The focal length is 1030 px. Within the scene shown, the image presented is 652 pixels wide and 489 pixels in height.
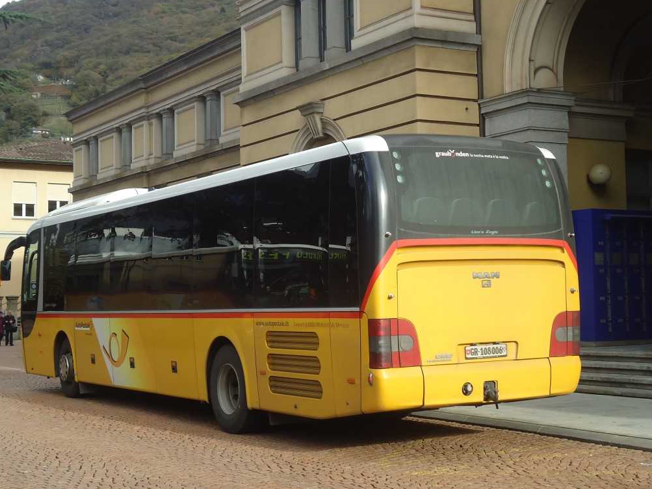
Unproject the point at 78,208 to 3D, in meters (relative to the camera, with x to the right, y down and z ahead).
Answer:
(-4.16, -0.60, 17.20)

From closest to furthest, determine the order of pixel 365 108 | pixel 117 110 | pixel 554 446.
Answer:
pixel 554 446 → pixel 365 108 → pixel 117 110

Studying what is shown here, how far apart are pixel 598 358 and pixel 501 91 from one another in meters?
5.27

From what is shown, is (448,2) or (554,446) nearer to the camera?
(554,446)

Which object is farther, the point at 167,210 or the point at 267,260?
the point at 167,210

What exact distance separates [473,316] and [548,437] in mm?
1717

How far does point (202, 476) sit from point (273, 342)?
2.41m

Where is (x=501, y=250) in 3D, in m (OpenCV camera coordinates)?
(1.77, 0.06, 10.35)

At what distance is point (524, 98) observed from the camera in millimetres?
17674

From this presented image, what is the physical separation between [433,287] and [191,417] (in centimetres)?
514

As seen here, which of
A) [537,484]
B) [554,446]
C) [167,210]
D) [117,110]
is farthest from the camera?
[117,110]

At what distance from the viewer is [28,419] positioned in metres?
13.7

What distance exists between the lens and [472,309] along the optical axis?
10.2 m

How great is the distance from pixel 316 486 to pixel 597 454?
2.96 m

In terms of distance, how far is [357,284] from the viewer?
975cm

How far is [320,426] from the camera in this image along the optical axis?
12438 millimetres

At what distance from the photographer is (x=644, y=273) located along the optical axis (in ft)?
60.3

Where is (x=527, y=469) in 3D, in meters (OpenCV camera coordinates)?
(1.73, 1.94, 8.86)

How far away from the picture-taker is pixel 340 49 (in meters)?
21.2

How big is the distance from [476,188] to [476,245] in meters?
0.58

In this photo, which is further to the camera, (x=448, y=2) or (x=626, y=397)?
(x=448, y=2)

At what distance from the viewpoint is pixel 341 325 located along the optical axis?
9971 mm

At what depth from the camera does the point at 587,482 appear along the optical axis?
27.0 ft
